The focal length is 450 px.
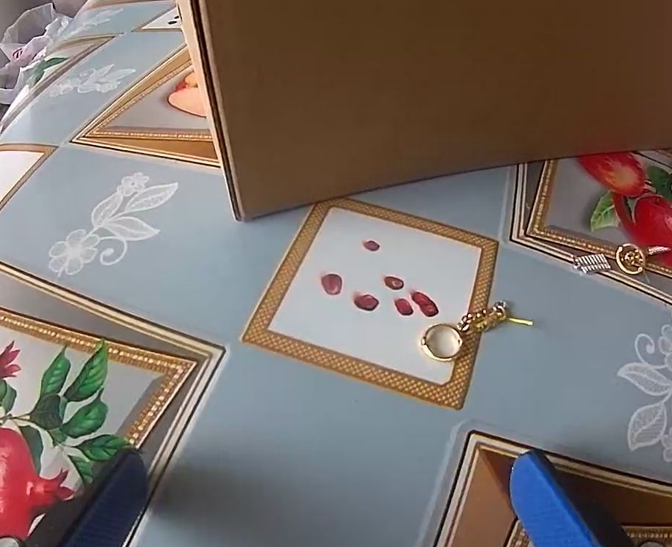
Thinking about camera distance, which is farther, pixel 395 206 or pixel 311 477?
pixel 395 206

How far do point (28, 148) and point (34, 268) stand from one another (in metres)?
0.096

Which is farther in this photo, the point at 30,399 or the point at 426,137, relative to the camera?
the point at 426,137

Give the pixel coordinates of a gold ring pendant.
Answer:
(444, 342)

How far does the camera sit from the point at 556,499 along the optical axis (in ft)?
0.258

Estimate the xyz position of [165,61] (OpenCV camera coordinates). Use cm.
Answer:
(-10.2, -13.3, 24.2)

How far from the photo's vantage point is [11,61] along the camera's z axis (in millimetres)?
1134

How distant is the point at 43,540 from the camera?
0.195ft

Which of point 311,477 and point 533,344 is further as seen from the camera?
point 533,344

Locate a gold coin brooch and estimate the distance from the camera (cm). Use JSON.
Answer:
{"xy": [632, 260], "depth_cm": 15.4}

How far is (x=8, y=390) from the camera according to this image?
0.379 feet

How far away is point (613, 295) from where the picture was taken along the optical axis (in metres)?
0.143

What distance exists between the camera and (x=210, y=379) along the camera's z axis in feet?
0.401

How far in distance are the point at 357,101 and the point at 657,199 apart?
6.22 inches

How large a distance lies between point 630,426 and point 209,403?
12.9cm

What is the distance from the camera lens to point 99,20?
1.026 ft

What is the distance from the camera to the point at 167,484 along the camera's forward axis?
10.3 centimetres

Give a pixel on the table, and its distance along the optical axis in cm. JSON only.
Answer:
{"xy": [250, 428], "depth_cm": 11.4}

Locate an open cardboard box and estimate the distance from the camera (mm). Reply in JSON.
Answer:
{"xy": [455, 40], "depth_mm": 122}

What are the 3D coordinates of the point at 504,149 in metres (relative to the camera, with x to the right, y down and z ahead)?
(0.069, -0.052, 0.171)

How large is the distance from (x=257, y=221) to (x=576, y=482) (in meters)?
0.134
